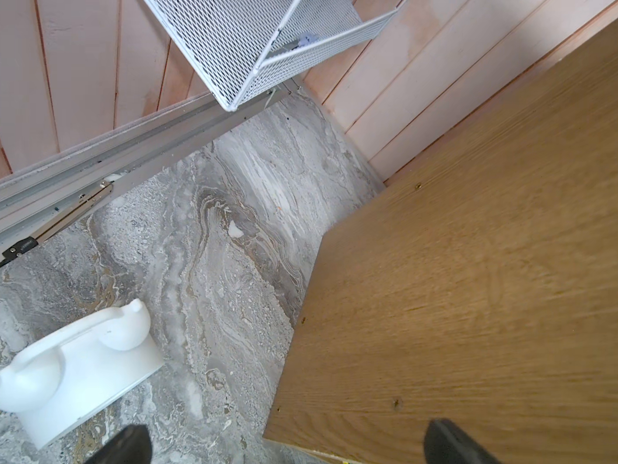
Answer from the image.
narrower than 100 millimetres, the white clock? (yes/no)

Yes

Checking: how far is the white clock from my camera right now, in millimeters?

168 millimetres

